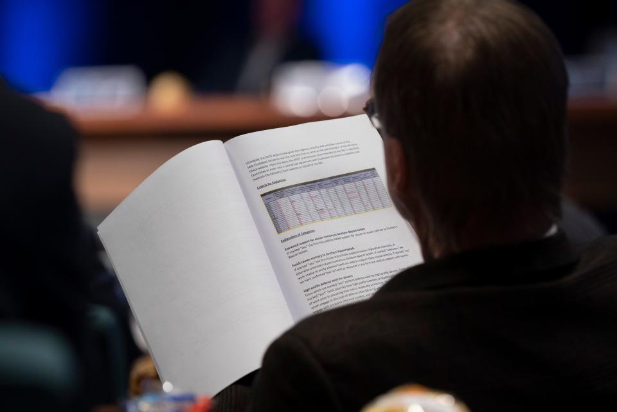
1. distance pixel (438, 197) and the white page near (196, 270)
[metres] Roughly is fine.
The distance is about 0.39 metres.
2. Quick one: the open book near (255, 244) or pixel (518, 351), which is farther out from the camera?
The open book near (255, 244) is the farther one.
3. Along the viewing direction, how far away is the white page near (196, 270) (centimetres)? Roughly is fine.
Looks like 170 centimetres.
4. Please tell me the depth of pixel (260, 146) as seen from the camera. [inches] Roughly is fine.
Its depth is about 71 inches.
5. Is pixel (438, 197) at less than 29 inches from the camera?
no
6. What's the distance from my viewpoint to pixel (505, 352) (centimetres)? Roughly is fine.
143 centimetres, roughly.
